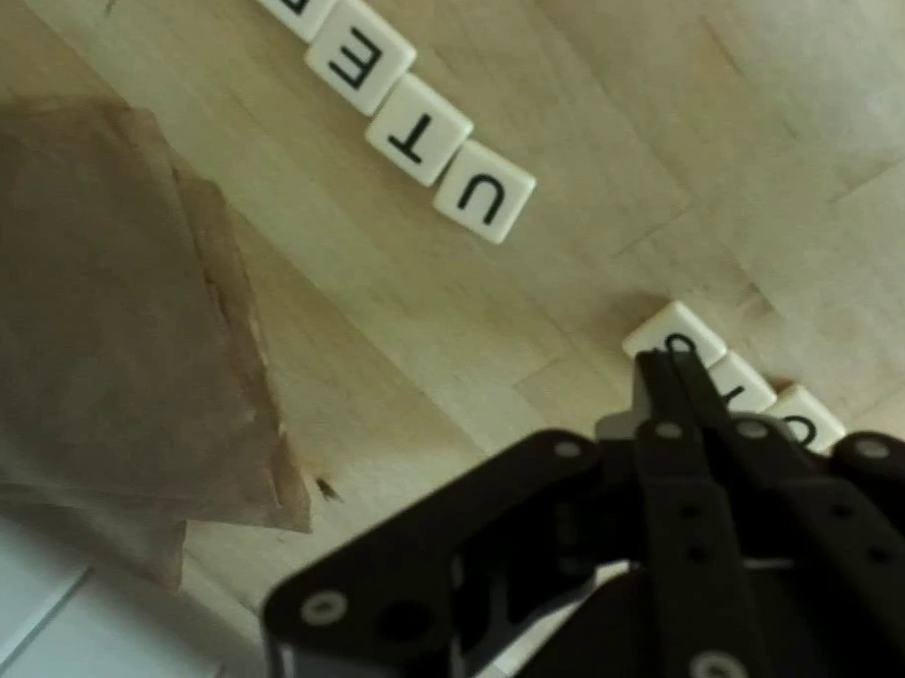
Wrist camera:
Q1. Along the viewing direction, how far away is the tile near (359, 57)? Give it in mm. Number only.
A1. 156

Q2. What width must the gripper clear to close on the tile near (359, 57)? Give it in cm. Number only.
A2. 1.9

